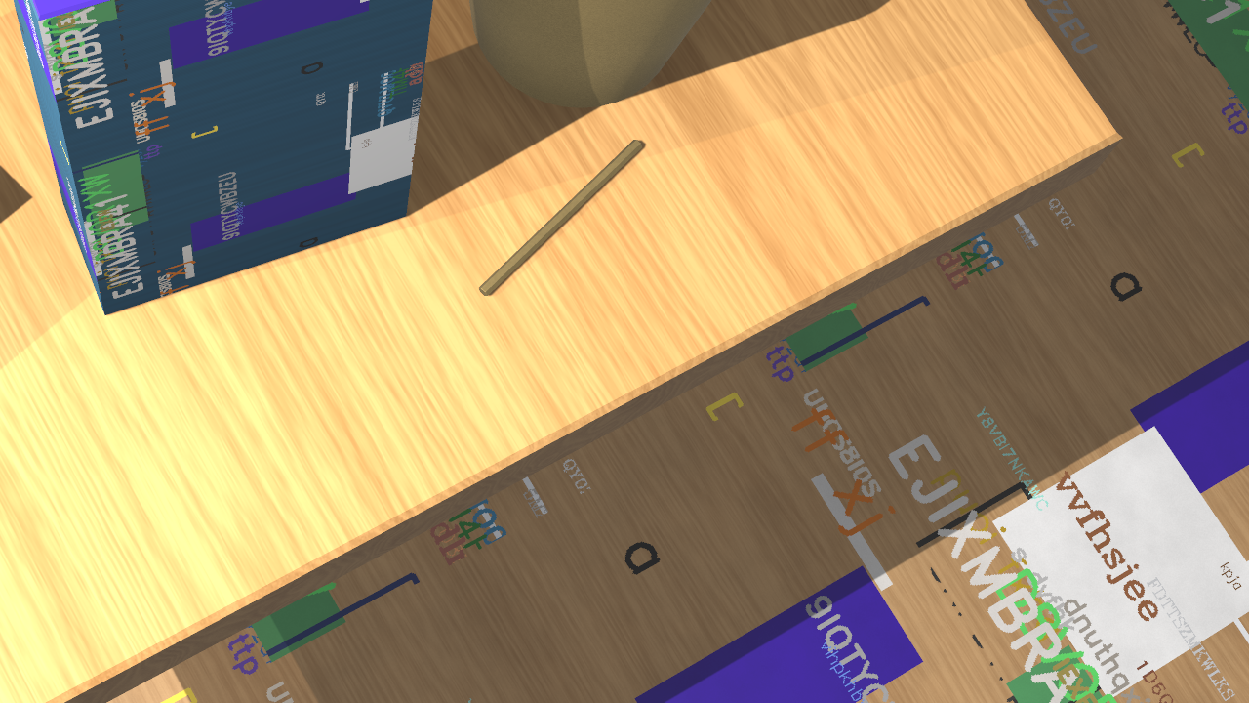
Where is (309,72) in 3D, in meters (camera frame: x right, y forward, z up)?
(-0.076, 0.513, 0.067)

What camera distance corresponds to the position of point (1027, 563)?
4.177 ft

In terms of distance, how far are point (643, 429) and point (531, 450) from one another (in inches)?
26.04

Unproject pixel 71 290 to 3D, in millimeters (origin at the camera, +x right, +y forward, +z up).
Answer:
(-157, 602, 17)

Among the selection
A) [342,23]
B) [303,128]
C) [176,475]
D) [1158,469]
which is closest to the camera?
[342,23]

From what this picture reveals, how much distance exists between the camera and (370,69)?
0.525m

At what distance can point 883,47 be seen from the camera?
0.668 m

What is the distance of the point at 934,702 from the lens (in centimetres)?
123.5

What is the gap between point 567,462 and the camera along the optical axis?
125.3 centimetres

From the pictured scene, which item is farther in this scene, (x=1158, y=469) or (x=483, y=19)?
(x=1158, y=469)

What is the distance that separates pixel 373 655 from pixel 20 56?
0.629 metres

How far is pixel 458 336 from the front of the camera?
61.4cm

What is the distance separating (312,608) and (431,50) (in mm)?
616

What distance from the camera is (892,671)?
123.8cm

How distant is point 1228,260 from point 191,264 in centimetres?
92.6

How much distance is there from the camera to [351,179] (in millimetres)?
583

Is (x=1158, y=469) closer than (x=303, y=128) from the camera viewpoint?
No

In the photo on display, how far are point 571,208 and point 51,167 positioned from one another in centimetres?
15.1

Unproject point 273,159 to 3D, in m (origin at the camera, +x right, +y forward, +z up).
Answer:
(-0.091, 0.550, 0.050)

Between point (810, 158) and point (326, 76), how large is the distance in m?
0.185

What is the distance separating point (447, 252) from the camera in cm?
62.3

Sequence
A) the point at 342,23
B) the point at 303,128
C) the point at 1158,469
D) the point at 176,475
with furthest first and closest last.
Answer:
the point at 1158,469, the point at 176,475, the point at 303,128, the point at 342,23

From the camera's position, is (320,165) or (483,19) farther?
(483,19)
